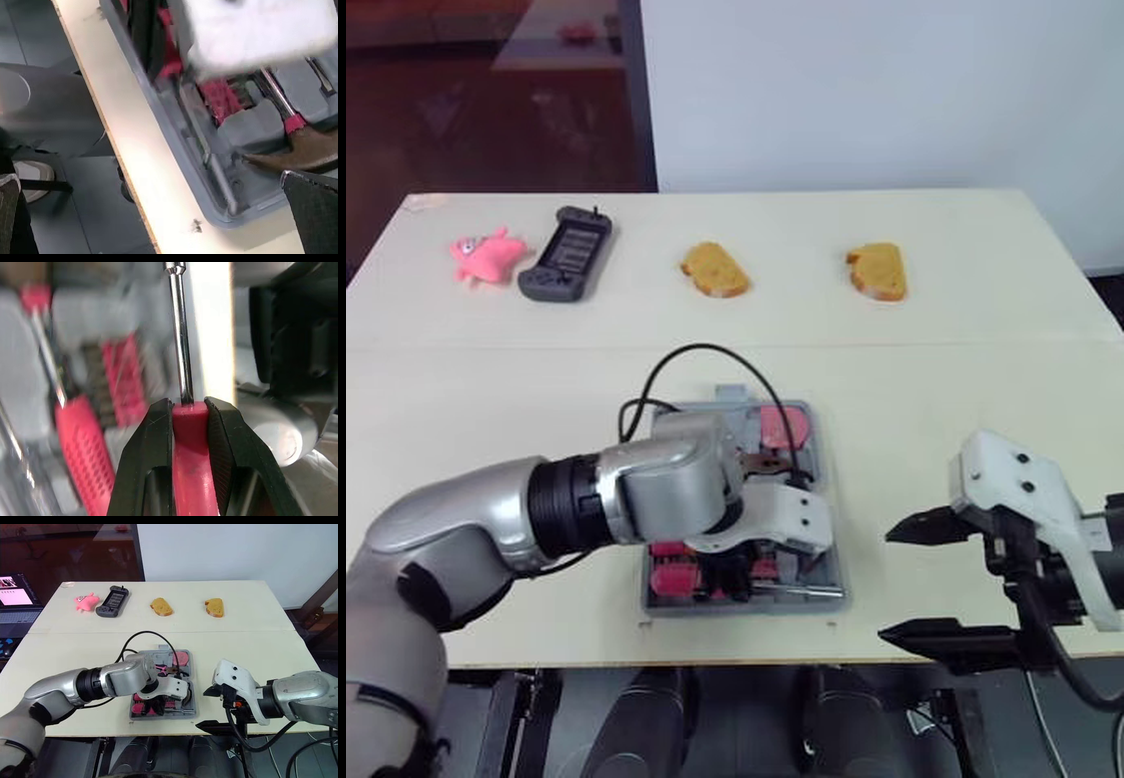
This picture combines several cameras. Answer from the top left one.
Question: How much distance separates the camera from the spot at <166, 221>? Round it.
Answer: The camera is 26 centimeters from the spot at <166, 221>.

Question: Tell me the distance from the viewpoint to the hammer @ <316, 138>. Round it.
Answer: About 24 centimeters.

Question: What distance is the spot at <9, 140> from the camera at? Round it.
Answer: Depth: 39 centimeters.

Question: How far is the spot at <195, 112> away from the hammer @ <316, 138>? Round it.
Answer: I get 8 centimeters.

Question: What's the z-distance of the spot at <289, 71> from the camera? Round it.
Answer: Approximately 26 centimeters.

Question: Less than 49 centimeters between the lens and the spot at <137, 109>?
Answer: Yes.

